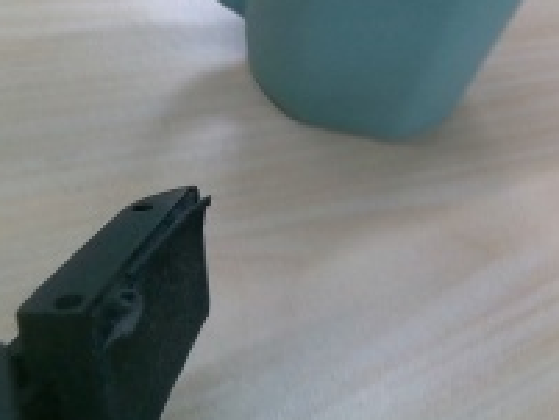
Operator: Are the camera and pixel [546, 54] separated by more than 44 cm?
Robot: No.
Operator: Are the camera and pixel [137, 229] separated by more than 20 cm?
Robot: No.
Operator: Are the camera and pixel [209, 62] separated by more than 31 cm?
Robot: No.
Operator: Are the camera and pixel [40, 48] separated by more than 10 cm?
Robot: Yes.
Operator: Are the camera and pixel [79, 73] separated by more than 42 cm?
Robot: No.
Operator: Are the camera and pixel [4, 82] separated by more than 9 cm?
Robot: Yes.
